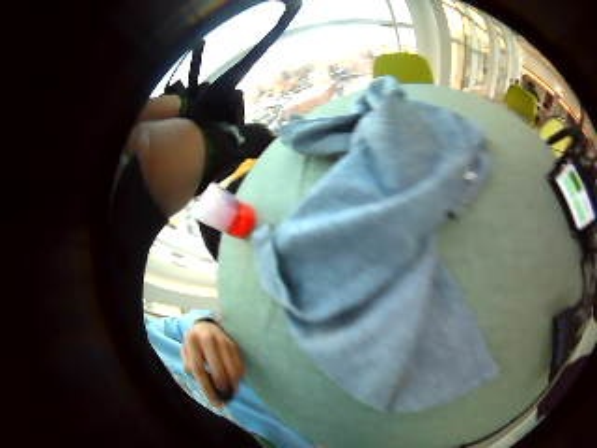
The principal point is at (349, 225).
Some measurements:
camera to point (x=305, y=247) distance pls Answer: 120mm
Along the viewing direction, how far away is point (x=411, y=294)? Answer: 100mm
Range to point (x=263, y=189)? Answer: 232mm
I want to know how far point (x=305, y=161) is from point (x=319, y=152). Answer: 46mm
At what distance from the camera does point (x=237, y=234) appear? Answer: 179mm
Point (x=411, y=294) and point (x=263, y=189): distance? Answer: 260mm
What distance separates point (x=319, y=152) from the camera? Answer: 178mm
